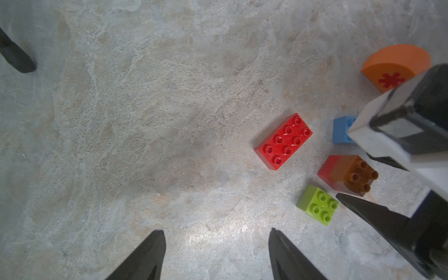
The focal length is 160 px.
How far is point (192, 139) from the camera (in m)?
0.190
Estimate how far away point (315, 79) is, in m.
0.207
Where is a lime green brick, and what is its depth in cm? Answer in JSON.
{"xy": [319, 205], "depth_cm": 18.4}
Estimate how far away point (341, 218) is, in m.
0.203
